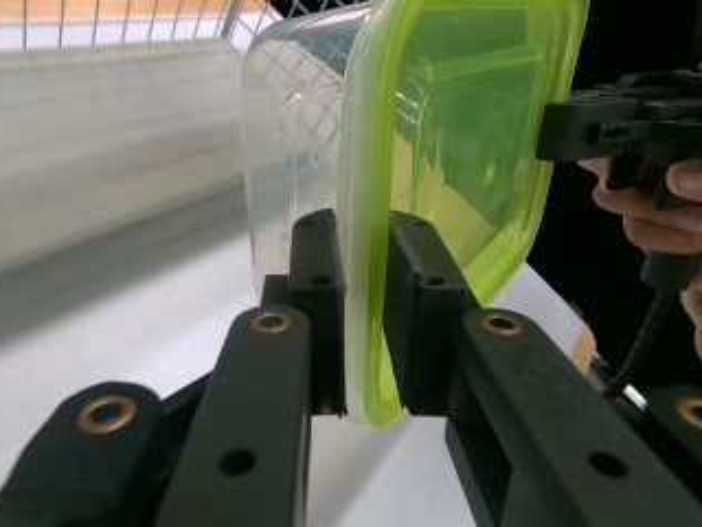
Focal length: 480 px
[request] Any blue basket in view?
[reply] nope
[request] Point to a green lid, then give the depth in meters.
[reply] (459, 132), 0.19 m
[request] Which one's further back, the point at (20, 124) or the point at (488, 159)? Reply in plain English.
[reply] Given the point at (20, 124) and the point at (488, 159), the farther one from the lens is the point at (20, 124).
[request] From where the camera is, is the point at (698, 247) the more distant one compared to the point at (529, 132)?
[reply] yep
